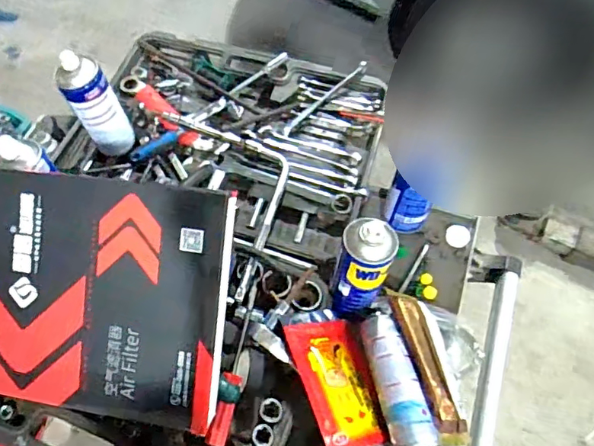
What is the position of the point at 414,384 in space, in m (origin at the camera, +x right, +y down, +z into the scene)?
(0.138, 0.192, 0.612)

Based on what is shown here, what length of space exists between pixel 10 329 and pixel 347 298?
0.41 meters

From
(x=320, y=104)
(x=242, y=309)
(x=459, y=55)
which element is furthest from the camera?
(x=459, y=55)

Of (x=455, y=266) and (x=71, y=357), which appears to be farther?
(x=455, y=266)

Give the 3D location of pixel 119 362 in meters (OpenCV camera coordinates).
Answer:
(-0.193, 0.152, 0.524)

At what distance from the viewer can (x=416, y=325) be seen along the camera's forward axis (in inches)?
25.52

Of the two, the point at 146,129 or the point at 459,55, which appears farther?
the point at 459,55

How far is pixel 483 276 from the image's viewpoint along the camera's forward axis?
0.83m

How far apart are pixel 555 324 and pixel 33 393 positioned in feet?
5.15

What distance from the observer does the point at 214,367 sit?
534 mm

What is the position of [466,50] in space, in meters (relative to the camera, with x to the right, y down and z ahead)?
(0.586, -0.602, 1.848)

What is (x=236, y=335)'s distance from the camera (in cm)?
64.7

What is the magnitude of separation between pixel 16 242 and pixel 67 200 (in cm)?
7.9

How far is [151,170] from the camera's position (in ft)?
2.50

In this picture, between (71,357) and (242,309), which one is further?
(242,309)

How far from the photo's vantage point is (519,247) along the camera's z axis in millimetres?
1757

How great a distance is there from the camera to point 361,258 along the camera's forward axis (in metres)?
0.59

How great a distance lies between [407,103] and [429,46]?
219 mm

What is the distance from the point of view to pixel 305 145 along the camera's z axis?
0.82m

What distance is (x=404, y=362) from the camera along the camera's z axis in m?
0.62

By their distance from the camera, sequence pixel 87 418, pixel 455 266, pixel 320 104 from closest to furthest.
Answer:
1. pixel 87 418
2. pixel 455 266
3. pixel 320 104

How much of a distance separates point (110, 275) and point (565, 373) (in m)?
1.52

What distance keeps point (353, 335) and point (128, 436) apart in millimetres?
319
